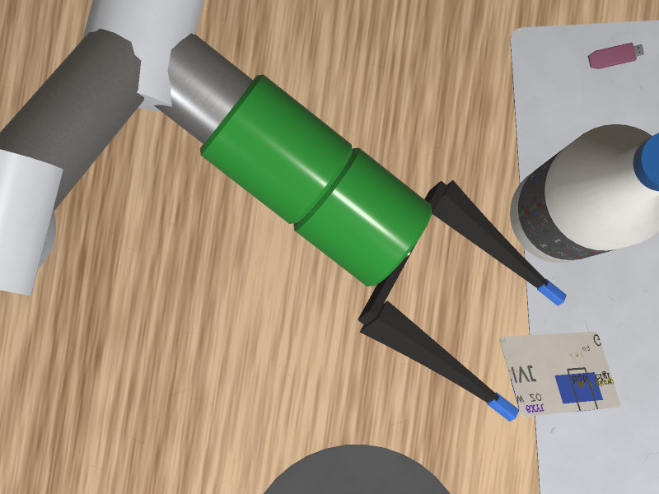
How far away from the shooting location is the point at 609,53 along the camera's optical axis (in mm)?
922

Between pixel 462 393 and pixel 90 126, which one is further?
pixel 462 393

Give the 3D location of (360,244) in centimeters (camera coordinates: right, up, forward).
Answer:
(1.9, 0.2, 73.2)

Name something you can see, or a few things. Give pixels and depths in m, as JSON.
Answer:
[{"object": "plug", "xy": [614, 55], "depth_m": 0.921}]

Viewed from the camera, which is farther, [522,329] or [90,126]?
[522,329]

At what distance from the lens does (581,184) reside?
0.709 metres

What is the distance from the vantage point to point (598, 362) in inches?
31.70

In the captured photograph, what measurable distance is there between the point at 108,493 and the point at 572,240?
40.3 cm

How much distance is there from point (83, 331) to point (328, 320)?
0.188 m

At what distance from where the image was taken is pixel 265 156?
71.9cm

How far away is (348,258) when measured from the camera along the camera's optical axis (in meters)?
0.741

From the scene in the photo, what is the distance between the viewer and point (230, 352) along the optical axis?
3.001ft

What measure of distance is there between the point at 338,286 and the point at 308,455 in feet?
0.427

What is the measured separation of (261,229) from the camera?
921mm

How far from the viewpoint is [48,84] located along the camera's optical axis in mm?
682

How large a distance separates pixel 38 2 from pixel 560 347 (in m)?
0.481

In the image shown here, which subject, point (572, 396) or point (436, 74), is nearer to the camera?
point (572, 396)

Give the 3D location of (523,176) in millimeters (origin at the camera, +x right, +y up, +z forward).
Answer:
(150, 54, 921)
